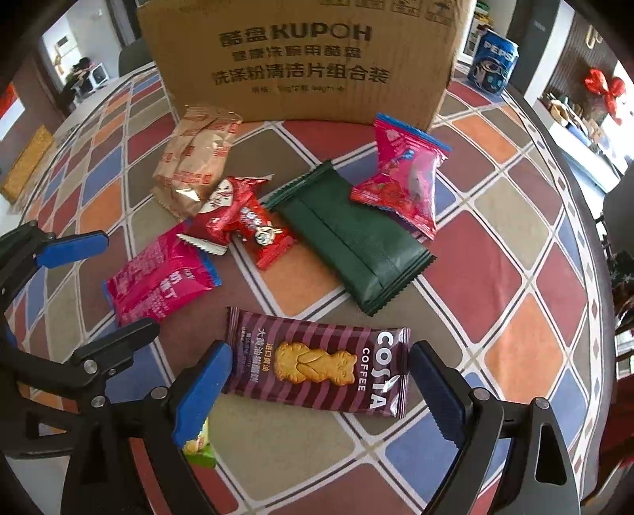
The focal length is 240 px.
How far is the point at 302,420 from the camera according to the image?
0.105 meters

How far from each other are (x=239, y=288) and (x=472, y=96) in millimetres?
363

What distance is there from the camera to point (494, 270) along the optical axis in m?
0.130

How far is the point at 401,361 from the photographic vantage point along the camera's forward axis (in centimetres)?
10.8

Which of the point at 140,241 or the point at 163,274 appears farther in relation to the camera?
the point at 140,241

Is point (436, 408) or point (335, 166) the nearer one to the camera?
point (436, 408)

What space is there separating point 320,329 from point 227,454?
0.285 feet

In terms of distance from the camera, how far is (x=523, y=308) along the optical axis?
0.121 metres

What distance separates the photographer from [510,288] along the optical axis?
0.412 ft

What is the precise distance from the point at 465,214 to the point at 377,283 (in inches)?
3.50

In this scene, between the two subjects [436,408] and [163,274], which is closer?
[436,408]

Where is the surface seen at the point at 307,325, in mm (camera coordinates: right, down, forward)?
(-6, 26, 117)

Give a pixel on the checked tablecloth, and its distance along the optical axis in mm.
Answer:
(511, 300), 123 mm

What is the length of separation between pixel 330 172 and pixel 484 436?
15.3cm

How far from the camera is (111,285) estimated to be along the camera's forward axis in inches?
4.67

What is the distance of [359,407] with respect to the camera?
0.333 feet

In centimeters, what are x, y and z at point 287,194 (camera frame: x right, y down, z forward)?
(-2.0, -4.7, 14.1)

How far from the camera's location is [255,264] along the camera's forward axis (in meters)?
0.135
